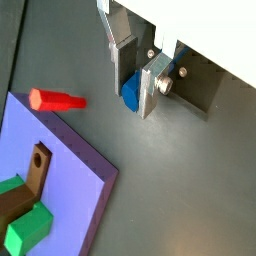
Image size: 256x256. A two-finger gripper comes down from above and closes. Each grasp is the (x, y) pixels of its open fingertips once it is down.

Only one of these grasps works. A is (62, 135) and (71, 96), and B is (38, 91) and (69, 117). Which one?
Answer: B

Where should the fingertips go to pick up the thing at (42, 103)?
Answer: [[53, 120], [54, 81]]

